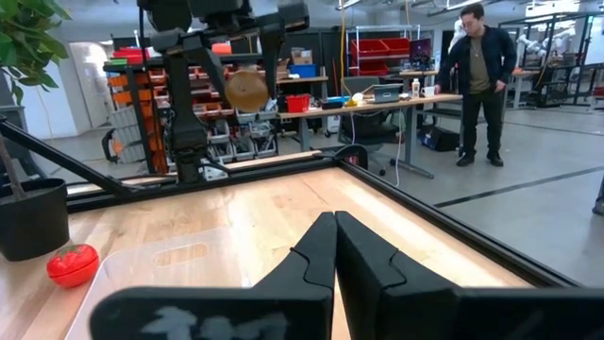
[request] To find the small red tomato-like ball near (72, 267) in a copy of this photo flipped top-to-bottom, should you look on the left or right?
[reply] Left
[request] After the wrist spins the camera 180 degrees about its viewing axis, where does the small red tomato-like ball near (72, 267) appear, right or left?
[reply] Right
